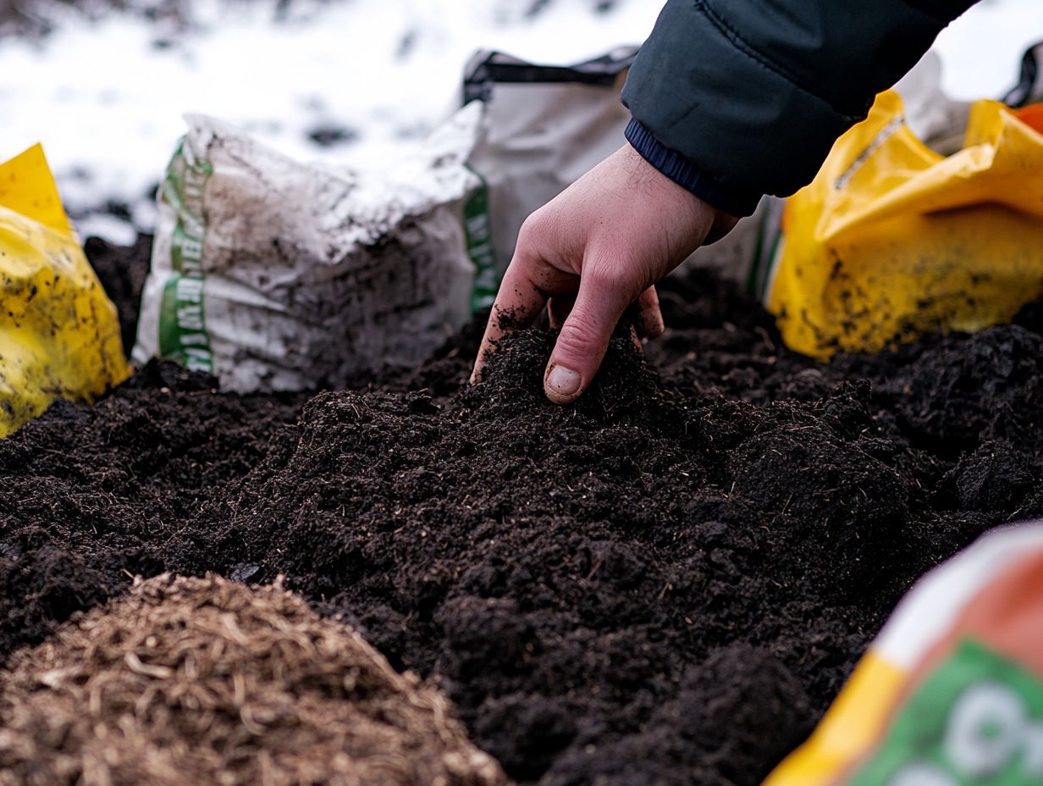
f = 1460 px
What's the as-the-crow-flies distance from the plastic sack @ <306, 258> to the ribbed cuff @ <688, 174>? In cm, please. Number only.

39.7

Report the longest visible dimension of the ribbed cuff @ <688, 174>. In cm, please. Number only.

9.0

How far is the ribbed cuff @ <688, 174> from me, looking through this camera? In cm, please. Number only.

88.1

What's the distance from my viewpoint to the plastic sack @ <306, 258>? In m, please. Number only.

1.168

